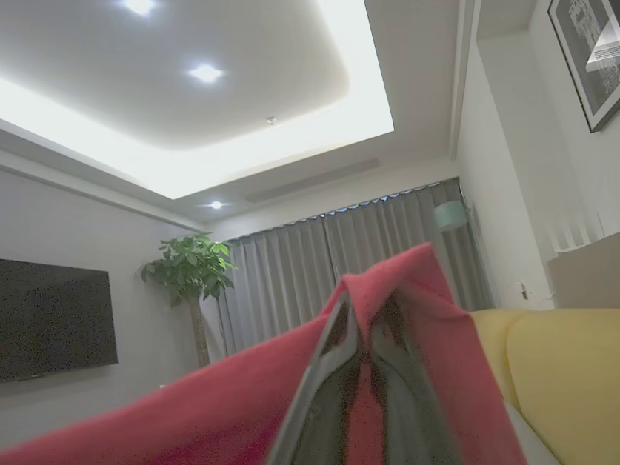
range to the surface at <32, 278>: 8.3 feet.
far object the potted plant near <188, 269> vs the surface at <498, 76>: The potted plant near <188, 269>.
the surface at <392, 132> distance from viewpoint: 10.5 feet.
